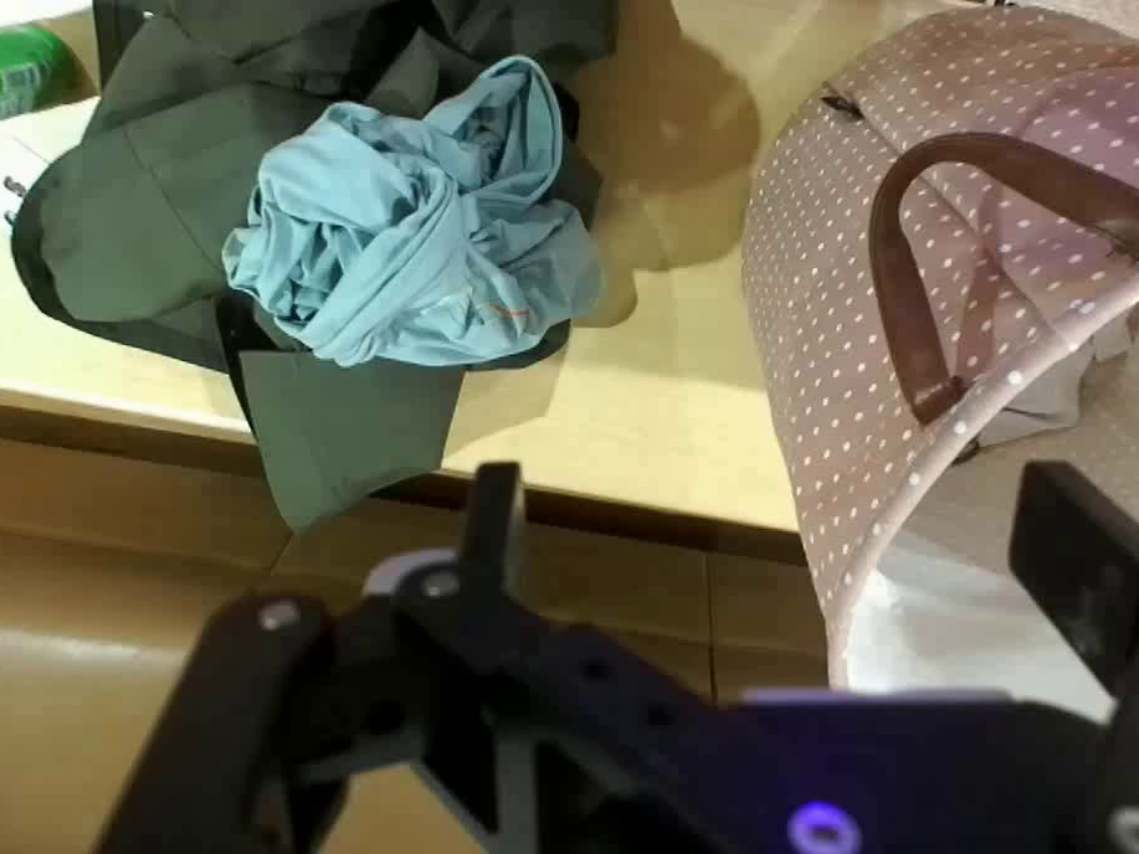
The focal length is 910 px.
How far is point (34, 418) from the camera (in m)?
1.486
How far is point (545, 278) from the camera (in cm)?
62.8
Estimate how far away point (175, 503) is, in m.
1.321
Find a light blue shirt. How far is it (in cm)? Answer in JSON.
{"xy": [403, 253], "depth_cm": 51.8}
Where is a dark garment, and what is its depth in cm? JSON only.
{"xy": [286, 36], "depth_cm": 59.8}
